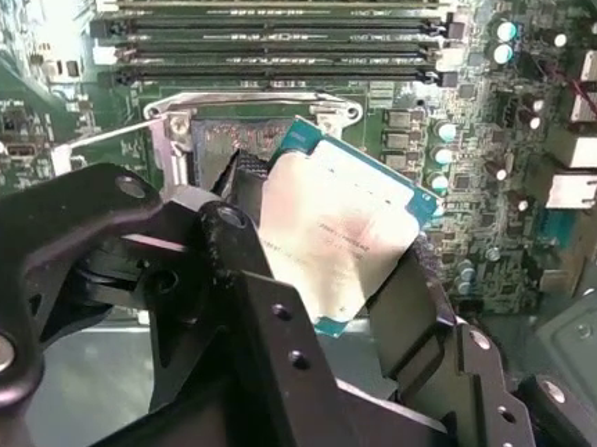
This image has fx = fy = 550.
pixel (227,44) distance to camera: 25.0 cm
pixel (459,323) z-depth: 12.9 cm
sensor-to-pixel (39,313) distance: 8.9 cm
dist pixel (232,425) to pixel (227,44): 20.8 cm
Euclidean pixel (419,219)–pixel (39,313): 9.7 cm
